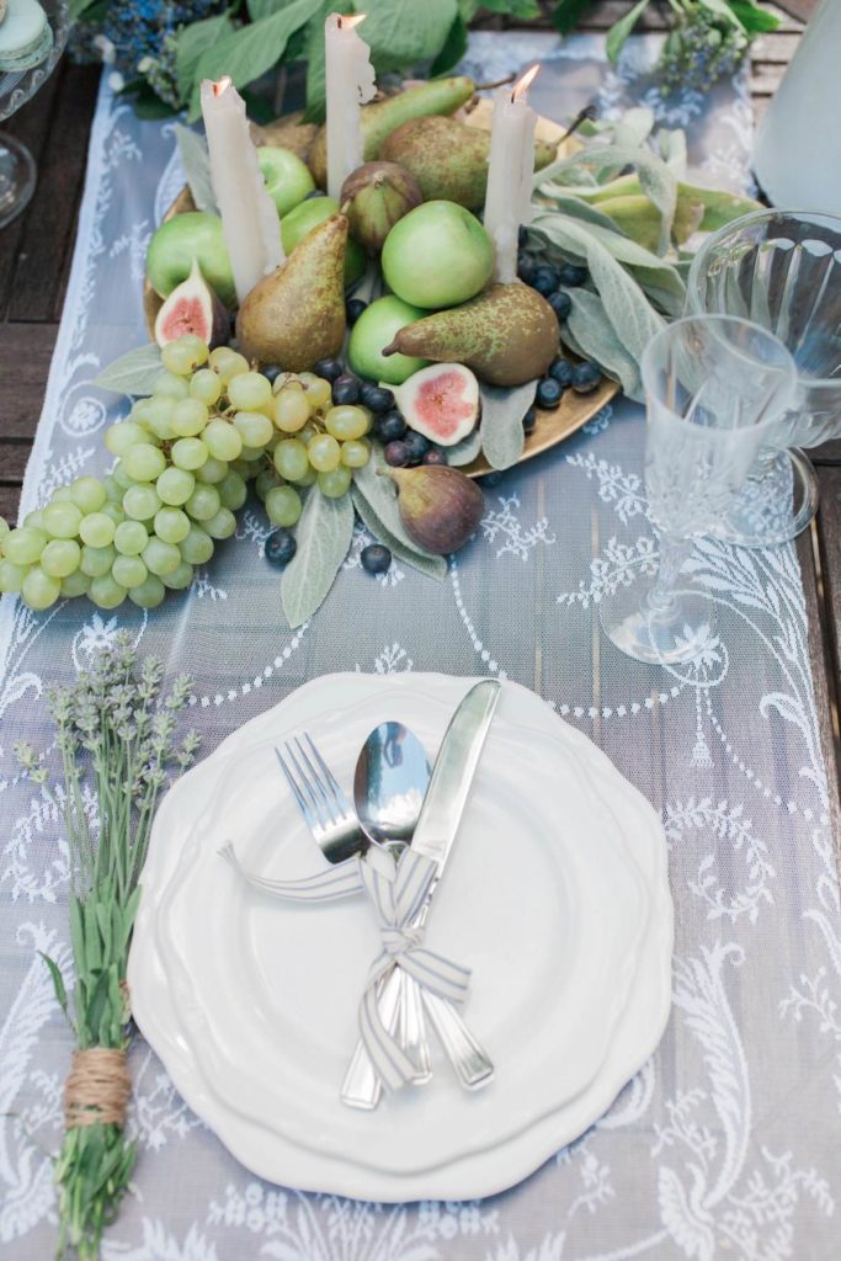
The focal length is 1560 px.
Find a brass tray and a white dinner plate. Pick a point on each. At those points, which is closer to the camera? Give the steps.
Brass tray: at (547, 419), depth ~ 98.0 cm
White dinner plate: at (473, 1163), depth ~ 75.1 cm
Comparison: 75.1 < 98.0
Closer to the camera: white dinner plate
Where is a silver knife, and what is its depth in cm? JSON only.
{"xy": [436, 849], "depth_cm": 80.9}
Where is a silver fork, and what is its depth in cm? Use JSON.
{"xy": [339, 849], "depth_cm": 81.5}
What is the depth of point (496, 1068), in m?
0.77
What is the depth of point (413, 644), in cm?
92.3
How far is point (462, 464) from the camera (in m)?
0.96
